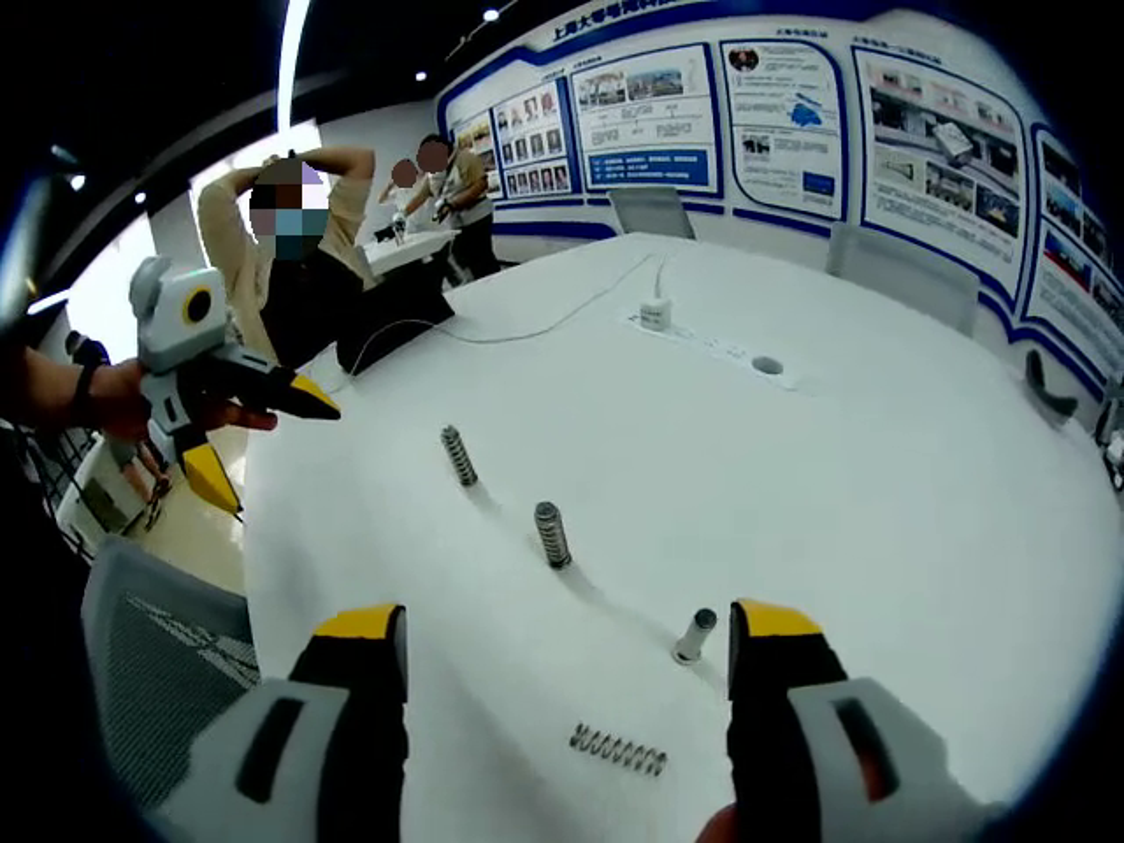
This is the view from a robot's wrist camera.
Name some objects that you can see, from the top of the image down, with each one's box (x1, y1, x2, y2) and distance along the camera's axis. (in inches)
- blue white wall poster: [494, 81, 573, 198], 94.5 in
- blue white wall poster: [453, 111, 502, 198], 114.2 in
- gray mesh chair: [608, 186, 695, 241], 55.7 in
- white power adapter: [639, 297, 673, 332], 18.2 in
- white power strip: [623, 313, 797, 392], 15.4 in
- metal spring: [441, 425, 478, 486], 10.8 in
- metal spring: [534, 502, 573, 569], 8.0 in
- metal bolt: [673, 608, 717, 664], 6.4 in

